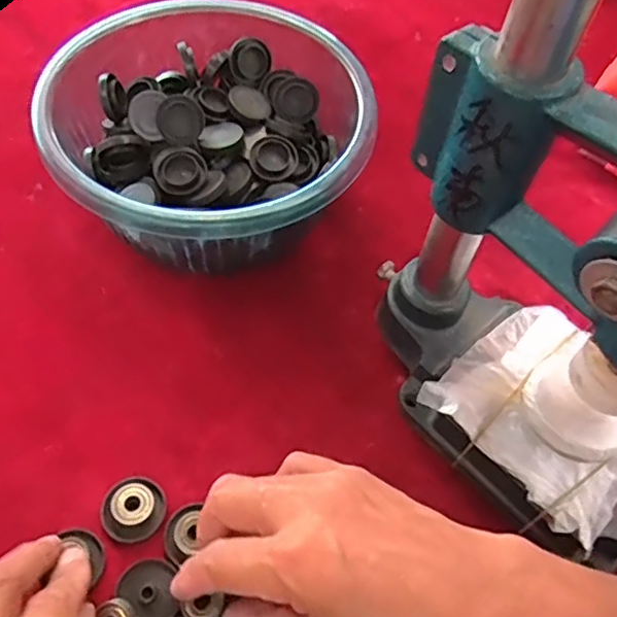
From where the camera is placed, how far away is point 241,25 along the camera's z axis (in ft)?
1.48

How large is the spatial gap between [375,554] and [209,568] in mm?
73

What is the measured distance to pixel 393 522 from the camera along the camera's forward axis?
0.27m

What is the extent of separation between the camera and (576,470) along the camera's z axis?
1.102ft

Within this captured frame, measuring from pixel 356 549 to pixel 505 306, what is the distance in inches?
7.91

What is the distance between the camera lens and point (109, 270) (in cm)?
42.1

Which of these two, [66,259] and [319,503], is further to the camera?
[66,259]

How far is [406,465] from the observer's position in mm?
362

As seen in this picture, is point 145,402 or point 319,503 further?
point 145,402

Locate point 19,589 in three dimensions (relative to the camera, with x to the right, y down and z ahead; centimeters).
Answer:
(-12.3, 12.0, 26.9)

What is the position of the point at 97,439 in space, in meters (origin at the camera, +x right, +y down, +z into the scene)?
(-0.123, 0.076, 0.367)

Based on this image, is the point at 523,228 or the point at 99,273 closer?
the point at 523,228

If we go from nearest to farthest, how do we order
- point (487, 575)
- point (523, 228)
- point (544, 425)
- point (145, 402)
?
point (487, 575) < point (523, 228) < point (544, 425) < point (145, 402)

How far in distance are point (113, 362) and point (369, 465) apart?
169mm

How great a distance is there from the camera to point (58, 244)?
1.423 feet

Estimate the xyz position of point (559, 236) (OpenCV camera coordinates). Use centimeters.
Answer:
(11.6, -3.3, 28.9)

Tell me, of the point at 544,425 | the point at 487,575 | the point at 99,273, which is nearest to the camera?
the point at 487,575

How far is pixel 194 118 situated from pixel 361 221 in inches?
5.48

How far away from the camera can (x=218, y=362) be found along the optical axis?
1.296ft

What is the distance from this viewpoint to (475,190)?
283 millimetres

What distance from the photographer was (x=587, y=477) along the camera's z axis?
334mm

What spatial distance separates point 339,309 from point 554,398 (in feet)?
0.47

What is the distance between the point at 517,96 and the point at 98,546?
296mm
